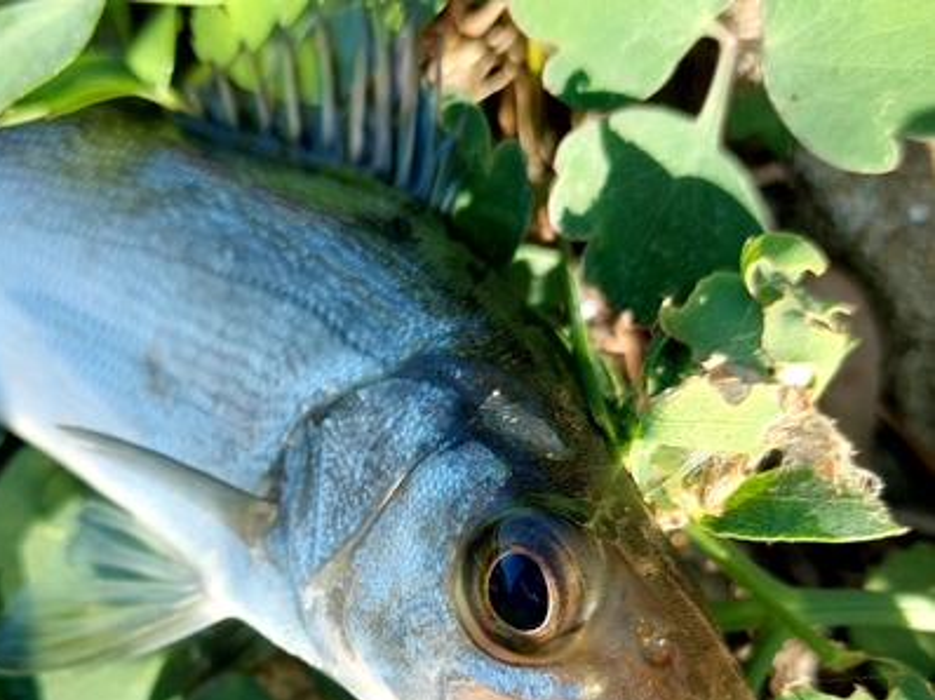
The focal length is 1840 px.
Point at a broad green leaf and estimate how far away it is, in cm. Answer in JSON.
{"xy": [651, 205], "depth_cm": 20.1}
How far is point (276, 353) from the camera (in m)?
0.194
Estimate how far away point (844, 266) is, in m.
0.233
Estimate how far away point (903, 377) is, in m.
0.236
